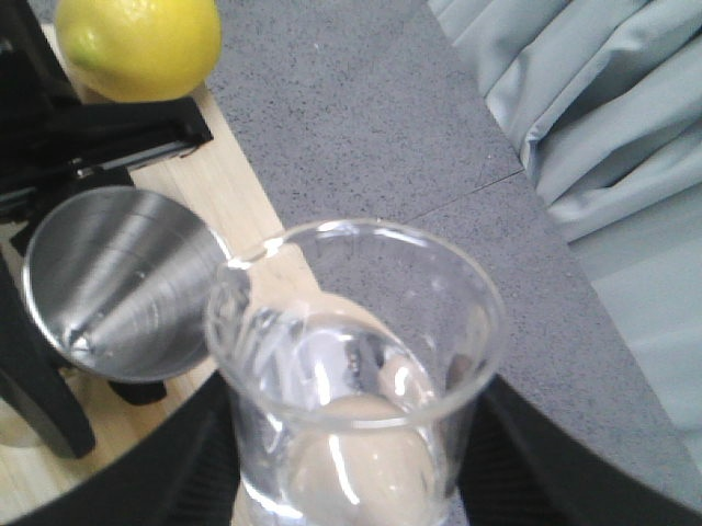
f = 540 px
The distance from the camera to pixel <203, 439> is 8.2 cm.
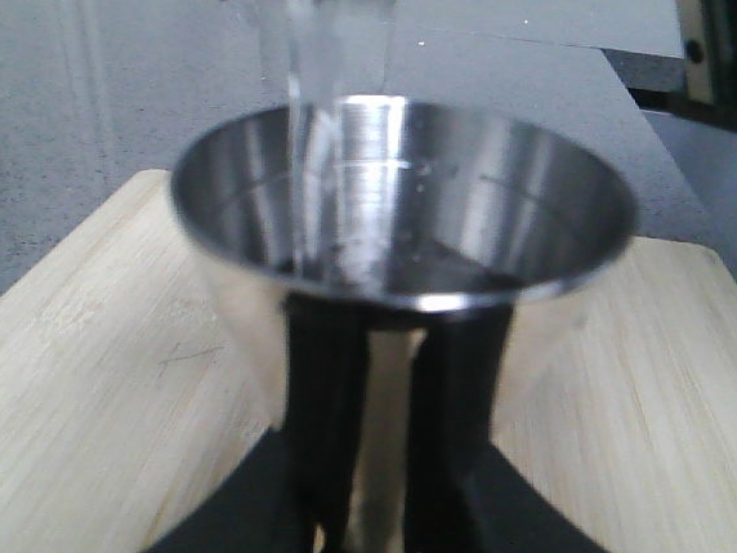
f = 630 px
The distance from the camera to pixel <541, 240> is 8.2 cm.
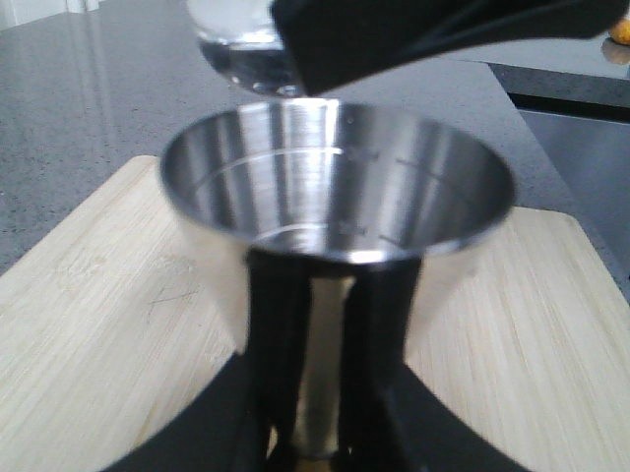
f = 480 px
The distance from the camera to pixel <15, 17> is 63.5 cm.
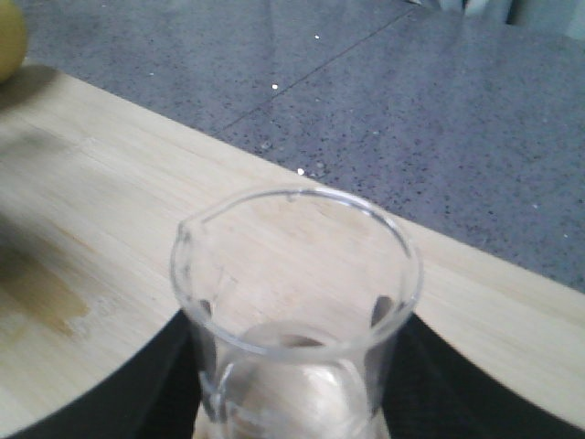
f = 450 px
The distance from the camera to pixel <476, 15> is 42.8 cm.
